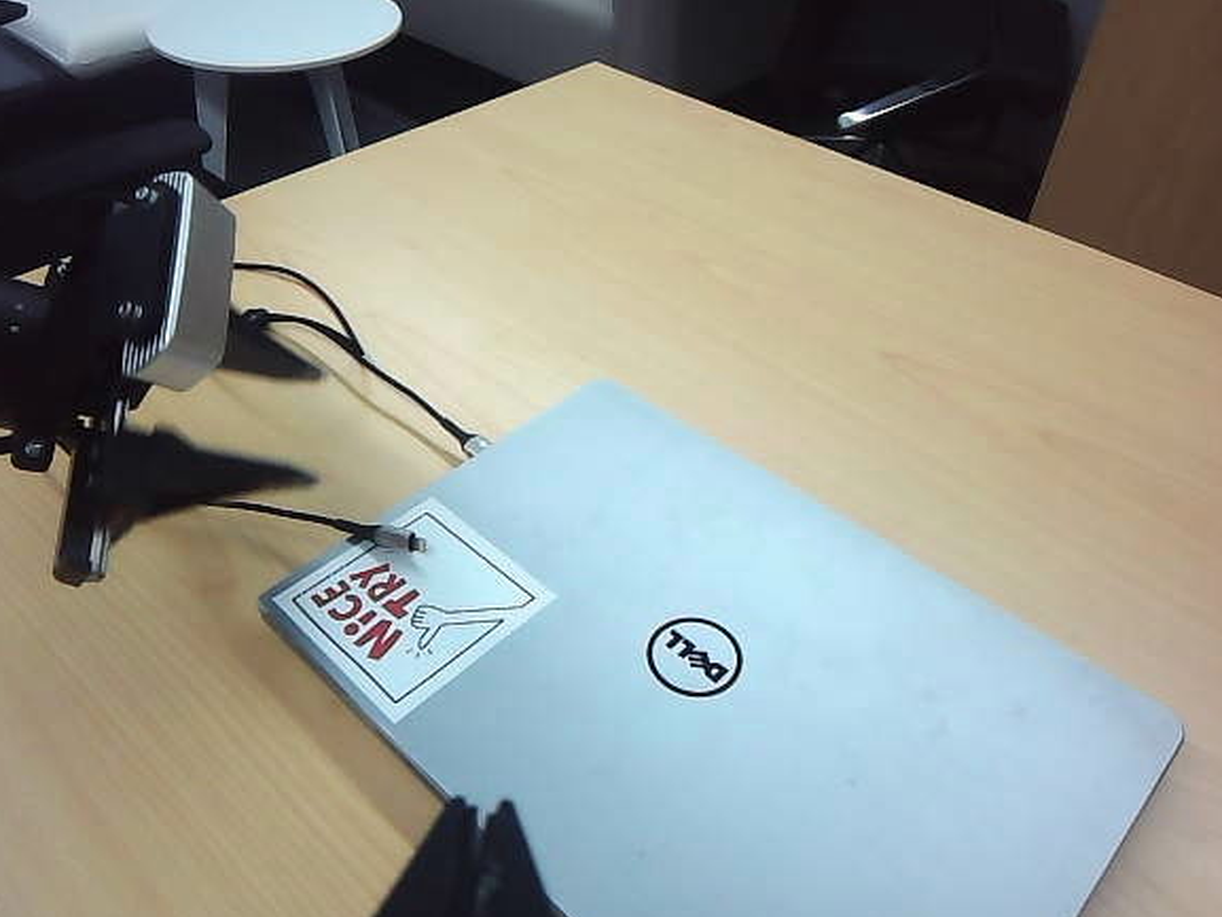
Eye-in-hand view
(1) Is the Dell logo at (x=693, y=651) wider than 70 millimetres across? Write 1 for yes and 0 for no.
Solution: 0
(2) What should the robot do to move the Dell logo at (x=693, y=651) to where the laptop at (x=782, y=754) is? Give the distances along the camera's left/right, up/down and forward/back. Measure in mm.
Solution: 30 right / 33 down / 35 back
